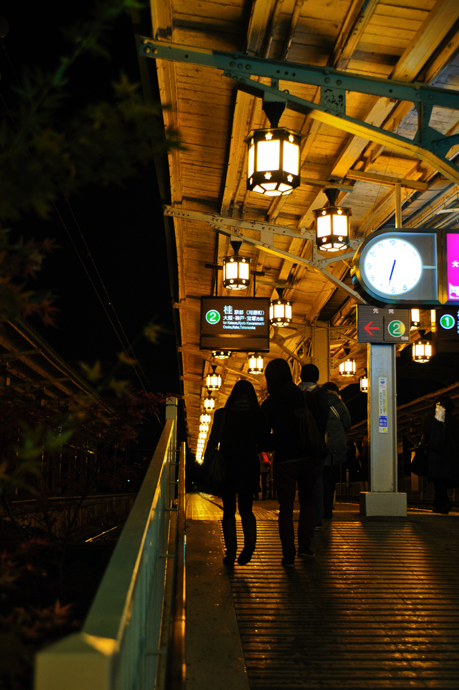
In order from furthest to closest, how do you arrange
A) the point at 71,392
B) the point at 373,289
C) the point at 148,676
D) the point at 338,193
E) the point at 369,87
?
the point at 71,392, the point at 338,193, the point at 373,289, the point at 369,87, the point at 148,676

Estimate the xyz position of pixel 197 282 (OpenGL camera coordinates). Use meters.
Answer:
(-0.84, 1.63, -15.95)

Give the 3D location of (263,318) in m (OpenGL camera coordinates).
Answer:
(0.68, 0.53, -12.24)

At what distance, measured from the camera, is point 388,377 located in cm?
1035

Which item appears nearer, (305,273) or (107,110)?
(107,110)

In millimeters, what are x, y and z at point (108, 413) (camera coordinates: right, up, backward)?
(-1766, -999, -8898)

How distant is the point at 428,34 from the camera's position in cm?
604

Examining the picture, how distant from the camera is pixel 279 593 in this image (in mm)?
5074

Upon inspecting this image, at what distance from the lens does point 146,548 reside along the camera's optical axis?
2357mm

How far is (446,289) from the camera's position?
734cm

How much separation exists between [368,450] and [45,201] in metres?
9.10

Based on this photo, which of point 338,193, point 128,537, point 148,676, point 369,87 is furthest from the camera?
point 338,193

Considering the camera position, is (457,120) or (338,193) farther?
(338,193)

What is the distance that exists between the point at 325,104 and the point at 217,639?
467 cm

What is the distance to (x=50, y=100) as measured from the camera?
203 centimetres

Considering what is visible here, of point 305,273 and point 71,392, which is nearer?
point 305,273

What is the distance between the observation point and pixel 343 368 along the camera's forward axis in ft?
61.8

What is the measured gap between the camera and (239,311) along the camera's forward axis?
1223 centimetres

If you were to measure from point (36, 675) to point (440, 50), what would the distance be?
6.76 metres

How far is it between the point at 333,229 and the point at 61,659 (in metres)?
8.76

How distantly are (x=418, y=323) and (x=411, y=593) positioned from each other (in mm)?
9832

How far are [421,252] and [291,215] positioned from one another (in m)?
4.59

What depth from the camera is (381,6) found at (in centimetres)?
605
